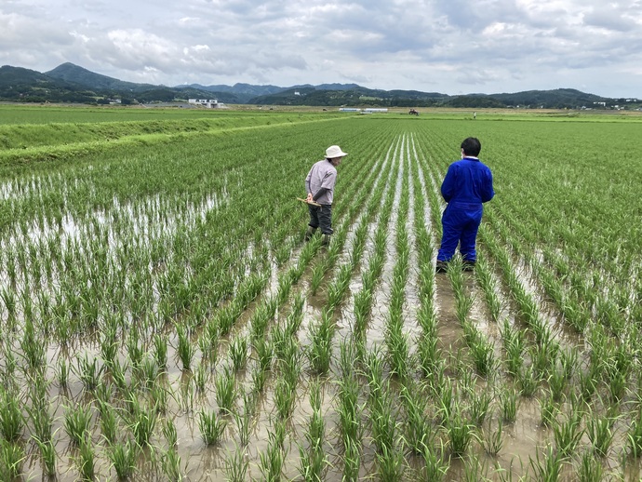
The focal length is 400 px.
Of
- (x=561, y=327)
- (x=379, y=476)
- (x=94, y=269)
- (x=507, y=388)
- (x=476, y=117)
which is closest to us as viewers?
(x=379, y=476)

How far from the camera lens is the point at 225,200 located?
368 inches

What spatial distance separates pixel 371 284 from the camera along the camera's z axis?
4648 mm

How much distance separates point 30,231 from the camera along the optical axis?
6.84 metres

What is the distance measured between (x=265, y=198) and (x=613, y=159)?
57.6 feet

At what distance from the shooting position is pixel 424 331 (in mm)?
3709

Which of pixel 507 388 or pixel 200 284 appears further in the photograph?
pixel 200 284

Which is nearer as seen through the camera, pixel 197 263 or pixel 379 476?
pixel 379 476

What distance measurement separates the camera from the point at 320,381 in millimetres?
3051

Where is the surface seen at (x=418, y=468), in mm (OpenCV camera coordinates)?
(558, 1306, 2270)

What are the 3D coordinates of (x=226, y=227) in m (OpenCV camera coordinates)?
(-1.68, -0.24, 7.03)

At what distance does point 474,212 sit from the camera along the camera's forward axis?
529cm

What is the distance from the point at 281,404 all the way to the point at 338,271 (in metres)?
3.03

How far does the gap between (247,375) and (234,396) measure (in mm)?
366

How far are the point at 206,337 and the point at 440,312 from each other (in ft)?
8.25

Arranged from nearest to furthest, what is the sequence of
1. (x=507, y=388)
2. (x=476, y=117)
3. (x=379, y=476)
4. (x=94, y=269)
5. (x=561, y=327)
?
(x=379, y=476) → (x=507, y=388) → (x=561, y=327) → (x=94, y=269) → (x=476, y=117)

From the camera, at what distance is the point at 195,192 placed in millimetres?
10203

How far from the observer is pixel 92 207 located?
8305 mm

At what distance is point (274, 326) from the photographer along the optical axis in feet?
12.7

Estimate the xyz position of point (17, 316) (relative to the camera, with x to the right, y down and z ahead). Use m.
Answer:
(-2.99, 0.75, 3.89)

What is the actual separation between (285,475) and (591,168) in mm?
17582

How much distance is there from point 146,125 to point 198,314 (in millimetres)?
26598

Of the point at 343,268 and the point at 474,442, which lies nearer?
the point at 474,442
